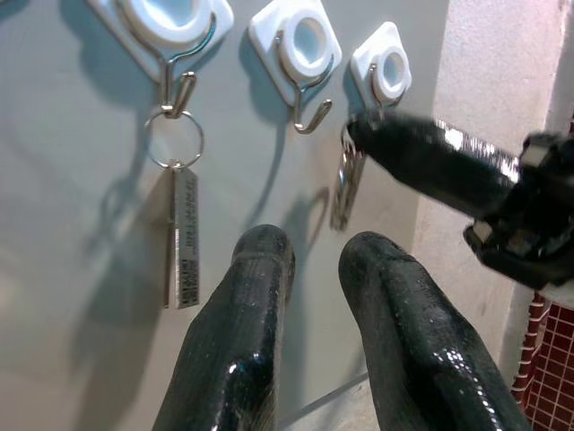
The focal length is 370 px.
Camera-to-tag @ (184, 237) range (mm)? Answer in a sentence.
I'd say 125 millimeters.
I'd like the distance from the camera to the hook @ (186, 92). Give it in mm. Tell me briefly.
Depth: 118 millimeters.
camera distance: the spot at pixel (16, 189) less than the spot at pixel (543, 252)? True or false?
True
